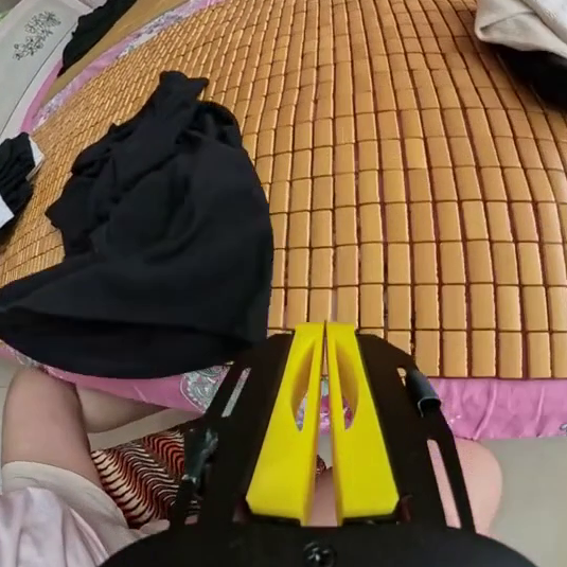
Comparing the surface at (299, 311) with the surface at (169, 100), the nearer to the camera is the surface at (299, 311).
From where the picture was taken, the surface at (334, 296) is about 260 mm away.
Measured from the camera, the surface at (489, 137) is 231 mm away.
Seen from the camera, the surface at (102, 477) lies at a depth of 355 mm.
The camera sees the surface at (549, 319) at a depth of 177 mm.
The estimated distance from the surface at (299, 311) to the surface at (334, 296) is 35 mm.
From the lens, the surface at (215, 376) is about 293 mm away.
